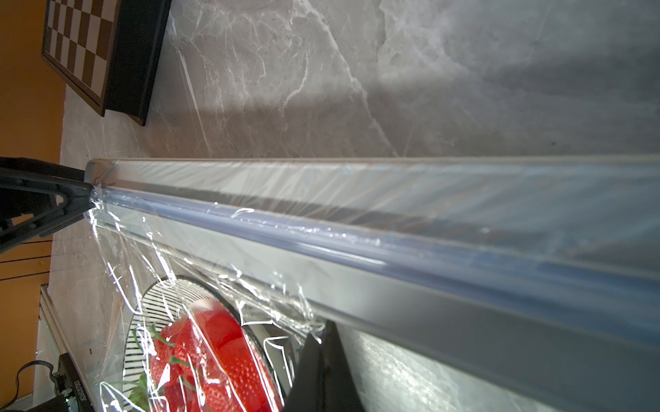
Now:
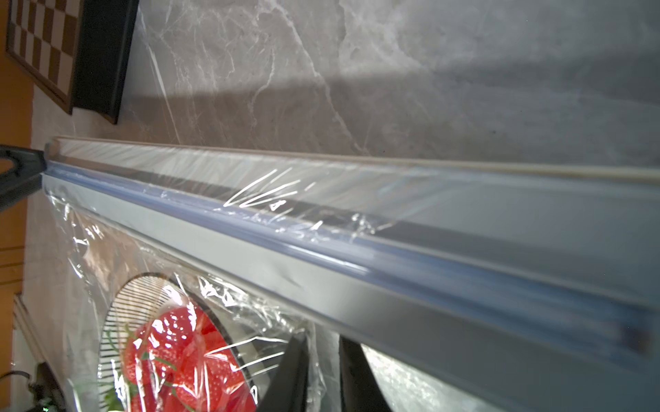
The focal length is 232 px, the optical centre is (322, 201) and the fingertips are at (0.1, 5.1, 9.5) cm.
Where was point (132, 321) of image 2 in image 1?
[158, 321]
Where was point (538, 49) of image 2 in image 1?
[607, 55]
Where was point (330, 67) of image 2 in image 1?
[368, 73]
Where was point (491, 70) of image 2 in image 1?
[550, 77]
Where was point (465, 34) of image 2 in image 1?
[521, 39]
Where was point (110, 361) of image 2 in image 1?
[135, 359]
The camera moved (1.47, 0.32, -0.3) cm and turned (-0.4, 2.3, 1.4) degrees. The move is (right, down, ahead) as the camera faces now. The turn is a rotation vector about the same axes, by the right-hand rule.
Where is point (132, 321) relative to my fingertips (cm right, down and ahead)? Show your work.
Match in image 1: (158, 321)
Lens distortion: small
Corrected for the turn = (158, 321) rotated by (0.4, -2.3, -1.4) degrees = (147, 327)
Parallax in x = 147 − 132 = 15 px
Pixels from centre = 147 − 322 = -175 px
Depth = (focal length × move right − pixels from centre × move ahead) / parallax = (232 × 1.47 − (-175) × (-0.3)) / 15 = (341.04 − 52.5) / 15 = 288.54 / 15 = 19.2 cm
Right of the camera ≈ -15.8 cm
Down from the camera ≈ 9.3 cm
Offset = (right, down, depth) − fingertips = (-15.8, 9.3, 19.2) − (0.1, 5.1, 9.5) = (-15.9, 4.2, 9.7) cm
Between the fingers? no
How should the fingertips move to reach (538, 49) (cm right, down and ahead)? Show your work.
Match in image 1: (607, 55)
Lens distortion: small
Corrected for the turn = (607, 55) rotated by (0.4, -2.3, -1.4) degrees = (582, 53)
Parallax in x = 582 − 538 = 44 px
Pixels from centre = 582 − 322 = 260 px
Depth = (focal length × move right − pixels from centre × move ahead) / parallax = (232 × 1.47 − 260 × (-0.3)) / 44 = (341.04 − (-78)) / 44 = 419.04 / 44 = 9.5 cm
Right of the camera ≈ 8.9 cm
Down from the camera ≈ -5.8 cm
Offset = (right, down, depth) − fingertips = (8.9, -5.8, 9.5) − (0.1, 5.1, 9.5) = (8.8, -10.9, 0.0) cm
Between the fingers? no
